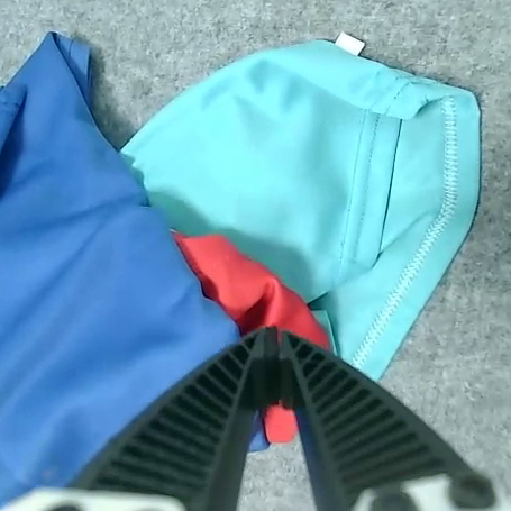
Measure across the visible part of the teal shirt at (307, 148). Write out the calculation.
Physical size ≈ 13.3 cm
Edges: (211, 75), (451, 259)
Size in the image = √((451 − 211)² + (259 − 75)²) = 302 px
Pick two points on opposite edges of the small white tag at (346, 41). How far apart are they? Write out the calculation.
Physical size ≈ 1.2 cm
Edges: (337, 37), (362, 50)
Size in the image = √((362 − 337)² + (50 − 37)²) = 28 px
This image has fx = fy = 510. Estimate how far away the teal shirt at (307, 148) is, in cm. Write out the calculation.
Depth = focal length × physical size ÷ size in the image = 510 × 13.3 ÷ 302 = 22.5 cm
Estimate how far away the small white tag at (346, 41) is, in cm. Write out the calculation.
Depth = focal length × physical size ÷ size in the image = 510 × 1.2 ÷ 28 = 21.9 cm
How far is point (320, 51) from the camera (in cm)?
21.9
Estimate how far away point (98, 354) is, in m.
0.190
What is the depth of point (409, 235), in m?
0.221
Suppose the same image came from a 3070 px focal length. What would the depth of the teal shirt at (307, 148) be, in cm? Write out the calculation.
Depth = focal length × physical size ÷ size in the image = 3070 × 13.3 ÷ 302 = 135.2 cm
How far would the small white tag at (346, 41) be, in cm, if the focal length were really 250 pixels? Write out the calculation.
Depth = focal length × physical size ÷ size in the image = 250 × 1.2 ÷ 28 = 10.7 cm
